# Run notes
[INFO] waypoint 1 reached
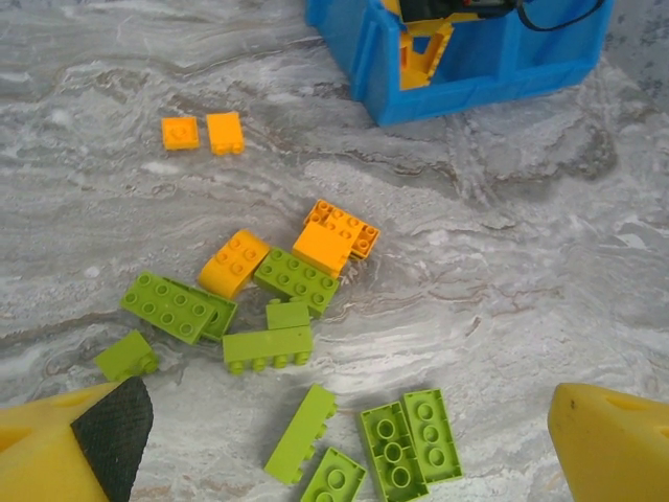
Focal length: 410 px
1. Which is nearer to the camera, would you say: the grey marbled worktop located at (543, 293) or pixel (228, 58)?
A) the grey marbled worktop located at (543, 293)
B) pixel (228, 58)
A) the grey marbled worktop located at (543, 293)
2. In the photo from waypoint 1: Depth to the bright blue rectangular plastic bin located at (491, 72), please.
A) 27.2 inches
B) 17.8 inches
B) 17.8 inches
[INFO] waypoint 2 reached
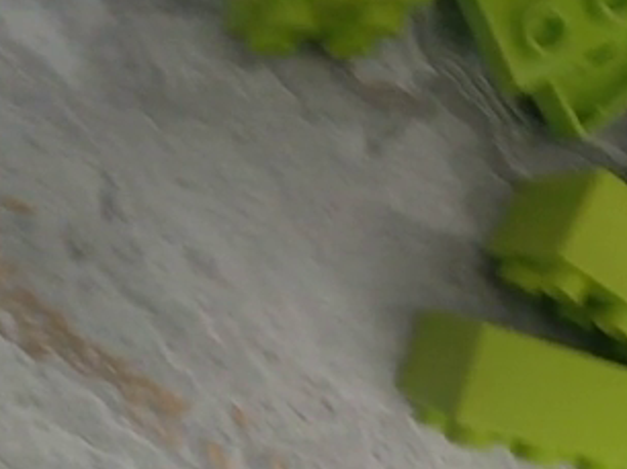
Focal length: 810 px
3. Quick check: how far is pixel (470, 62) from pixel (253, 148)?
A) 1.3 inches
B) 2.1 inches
B) 2.1 inches
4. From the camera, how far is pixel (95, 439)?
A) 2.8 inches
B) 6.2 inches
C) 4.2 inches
B) 6.2 inches
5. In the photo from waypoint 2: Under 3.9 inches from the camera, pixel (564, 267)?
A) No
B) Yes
A) No
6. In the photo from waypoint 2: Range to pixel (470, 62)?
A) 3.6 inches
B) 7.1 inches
B) 7.1 inches
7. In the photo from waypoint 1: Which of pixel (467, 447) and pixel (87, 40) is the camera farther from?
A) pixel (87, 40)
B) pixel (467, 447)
A) pixel (87, 40)
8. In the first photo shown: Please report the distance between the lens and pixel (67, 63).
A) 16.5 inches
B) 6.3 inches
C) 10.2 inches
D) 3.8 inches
A) 16.5 inches
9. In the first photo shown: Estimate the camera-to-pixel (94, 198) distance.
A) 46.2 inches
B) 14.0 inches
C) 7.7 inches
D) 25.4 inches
B) 14.0 inches
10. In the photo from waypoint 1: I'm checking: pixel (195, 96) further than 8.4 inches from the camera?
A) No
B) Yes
B) Yes
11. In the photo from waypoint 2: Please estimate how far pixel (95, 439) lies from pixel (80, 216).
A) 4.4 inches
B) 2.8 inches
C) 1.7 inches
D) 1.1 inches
C) 1.7 inches
